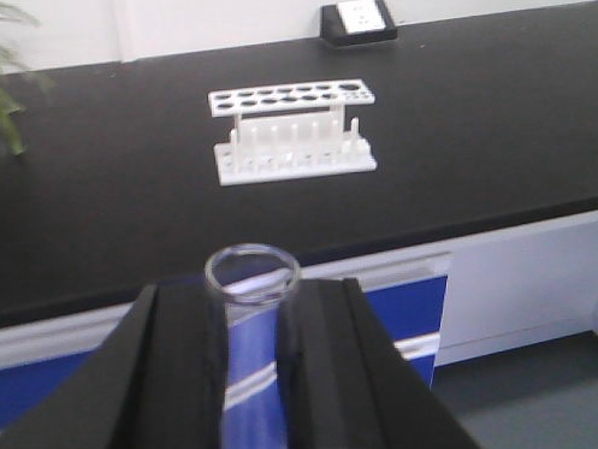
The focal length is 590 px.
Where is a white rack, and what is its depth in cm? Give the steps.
Location: (302, 140)
Edges: (290, 85), (299, 177)
Apparent size = sqrt((299 - 290)^2 + (177 - 85)^2) = 92 px
Physical size: about 13.3 cm
Distance = focal length * physical size / apparent size = 590 * 13.3 / 92 = 85.3 cm
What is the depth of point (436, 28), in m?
1.353
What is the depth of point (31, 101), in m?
1.072
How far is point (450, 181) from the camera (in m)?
0.784
